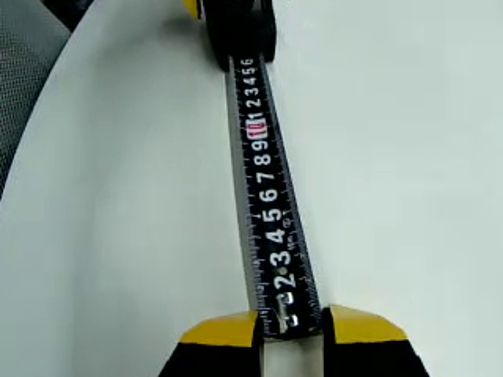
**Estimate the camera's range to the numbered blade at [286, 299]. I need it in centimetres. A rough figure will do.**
12 centimetres

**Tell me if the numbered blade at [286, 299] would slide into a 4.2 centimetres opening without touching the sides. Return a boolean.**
true

